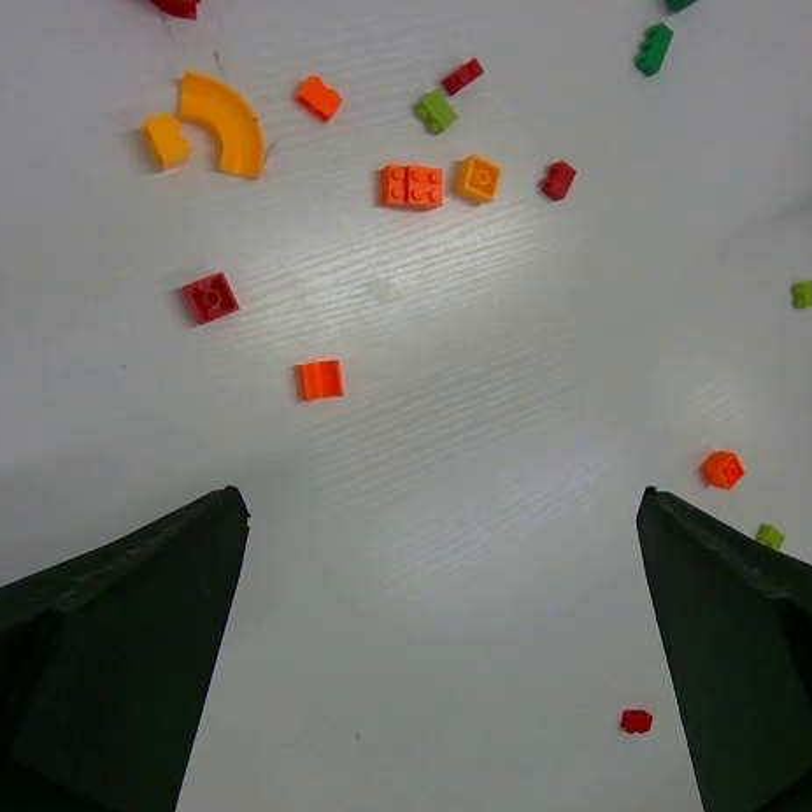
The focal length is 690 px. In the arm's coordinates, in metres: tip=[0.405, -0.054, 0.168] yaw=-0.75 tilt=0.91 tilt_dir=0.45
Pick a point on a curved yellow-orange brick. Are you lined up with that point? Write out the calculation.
Curved yellow-orange brick: pixel (211, 104)
Going straight down, the gripper lands at: (294, 451)
Gap right in the picture ~ -0.031 m
Gap up in the picture ~ 0.136 m
Picture right, in the arm's axes = (cos(yaw), sin(yaw)) = (cos(-0.75), sin(-0.75)) = (0.732, -0.682)
Picture up, in the arm's axes = (-sin(yaw), cos(yaw)) = (0.682, 0.732)
Move = gap right * picture right + gap up * picture up = -0.031 * (0.732, -0.682) + 0.136 * (0.682, 0.732) = (0.070, 0.121) m
Target = tip + move = (0.405, -0.054) + (0.070, 0.121) = (0.475, 0.067) m
Distance to move = sqrt(0.070**2 + 0.121**2) = 0.140 m
Lined up (within 0.02 m)? 0.140 >= 0.02, so no
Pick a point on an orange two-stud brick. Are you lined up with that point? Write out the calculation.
Orange two-stud brick: pixel (320, 377)
Going straight down, the gripper lands at: (294, 451)
Gap right in the picture ~ 0.010 m
Gap up in the picture ~ 0.031 m
Picture right, in the arm's axes = (cos(yaw), sin(yaw)) = (cos(-0.75), sin(-0.75)) = (0.732, -0.682)
Picture up, in the arm's axes = (-sin(yaw), cos(yaw)) = (0.682, 0.732)
Move = gap right * picture right + gap up * picture up = 0.010 * (0.732, -0.682) + 0.031 * (0.682, 0.732) = (0.028, 0.016) m
Target = tip + move = (0.405, -0.054) + (0.028, 0.016) = (0.433, -0.038) m
Distance to move = sqrt(0.028**2 + 0.016**2) = 0.032 m
Lined up (within 0.02 m)? 0.032 >= 0.02, so no
